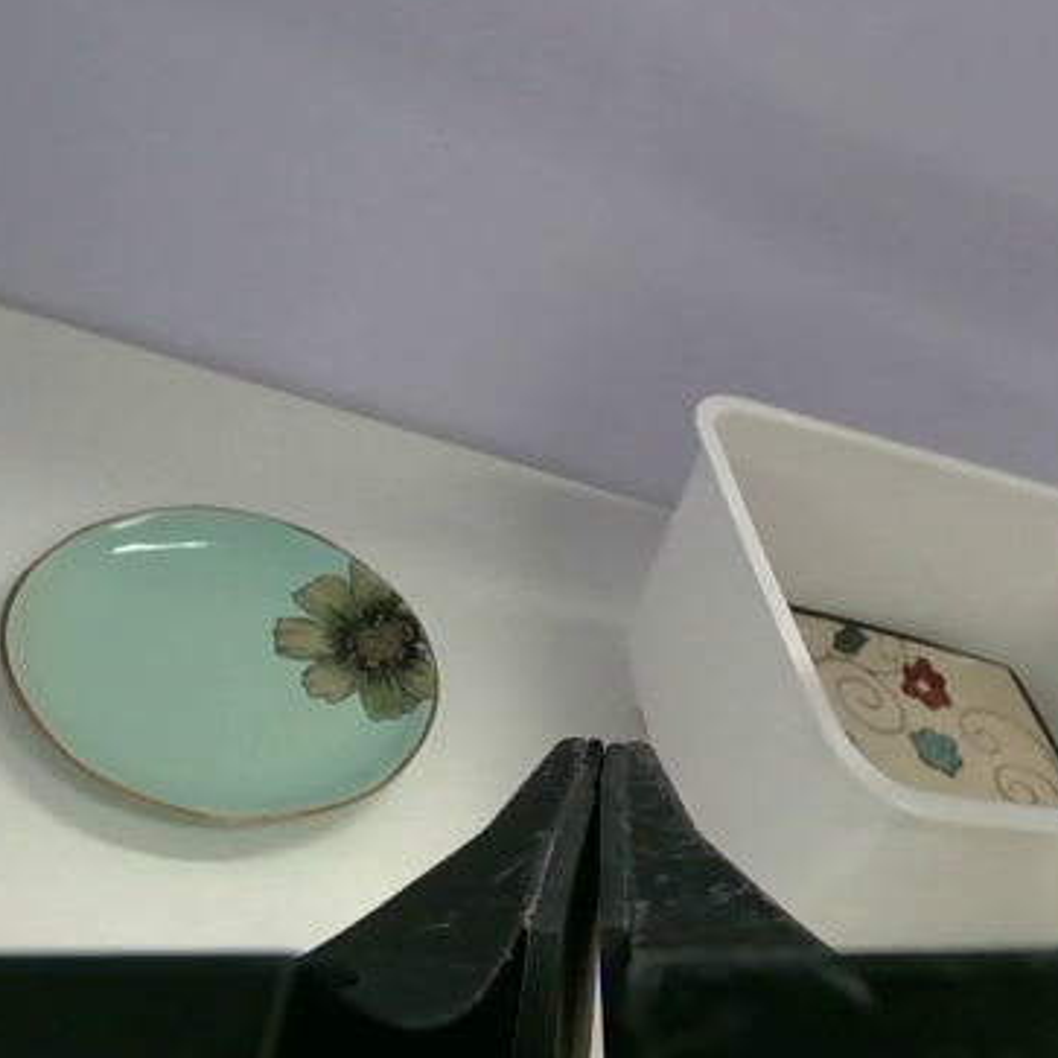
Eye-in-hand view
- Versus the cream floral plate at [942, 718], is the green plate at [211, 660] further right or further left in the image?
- left
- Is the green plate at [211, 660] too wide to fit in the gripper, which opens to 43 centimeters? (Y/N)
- N
